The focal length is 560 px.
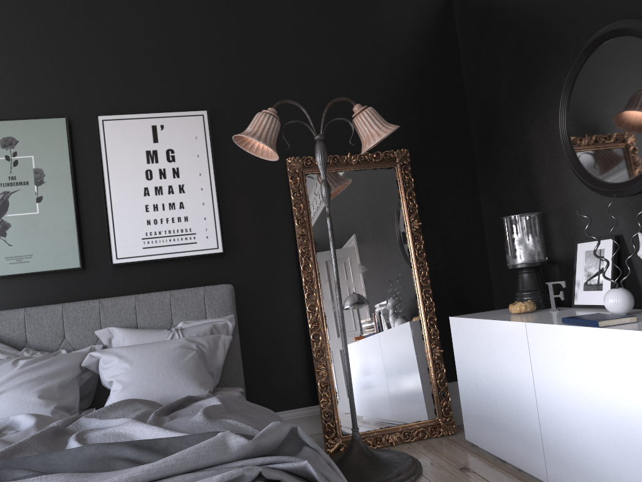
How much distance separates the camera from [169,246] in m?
3.95

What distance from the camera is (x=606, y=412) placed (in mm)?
2402

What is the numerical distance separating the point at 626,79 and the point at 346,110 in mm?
2036

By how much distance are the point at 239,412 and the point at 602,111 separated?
254 cm

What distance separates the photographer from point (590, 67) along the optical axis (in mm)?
3141

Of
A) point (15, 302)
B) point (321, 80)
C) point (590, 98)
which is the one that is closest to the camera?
point (590, 98)

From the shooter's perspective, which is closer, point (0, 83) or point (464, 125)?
point (0, 83)

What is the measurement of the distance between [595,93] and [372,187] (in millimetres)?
1693

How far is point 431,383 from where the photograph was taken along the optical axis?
4132 millimetres

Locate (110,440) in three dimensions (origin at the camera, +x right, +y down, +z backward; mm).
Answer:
(-850, 762, -2247)

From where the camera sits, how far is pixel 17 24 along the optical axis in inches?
154

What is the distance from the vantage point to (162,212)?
13.0 ft

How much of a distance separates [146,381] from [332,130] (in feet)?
7.61

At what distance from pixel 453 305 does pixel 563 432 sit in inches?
69.8

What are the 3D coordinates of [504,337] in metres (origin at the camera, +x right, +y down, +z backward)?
(1.04, 0.49, -3.16)

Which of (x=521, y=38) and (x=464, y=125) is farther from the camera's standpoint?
(x=464, y=125)

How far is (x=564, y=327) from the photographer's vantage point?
262 cm

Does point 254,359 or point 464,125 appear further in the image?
point 464,125

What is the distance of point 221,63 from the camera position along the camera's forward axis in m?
4.19

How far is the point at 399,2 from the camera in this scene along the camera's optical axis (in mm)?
4540

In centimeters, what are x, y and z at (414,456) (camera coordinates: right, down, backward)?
(62, 136, -371)

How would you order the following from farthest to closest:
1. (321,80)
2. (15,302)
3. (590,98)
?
(321,80)
(15,302)
(590,98)

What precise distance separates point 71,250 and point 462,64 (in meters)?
3.36
